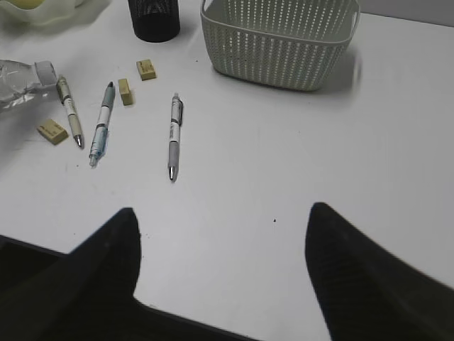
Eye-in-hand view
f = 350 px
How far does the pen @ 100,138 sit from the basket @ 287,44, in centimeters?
26.1 cm
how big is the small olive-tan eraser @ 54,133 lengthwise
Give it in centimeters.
3.3 cm
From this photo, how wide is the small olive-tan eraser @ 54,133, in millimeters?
22 mm
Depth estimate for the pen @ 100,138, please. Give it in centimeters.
43.5 cm
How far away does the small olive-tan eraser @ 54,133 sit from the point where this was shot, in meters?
0.429 m
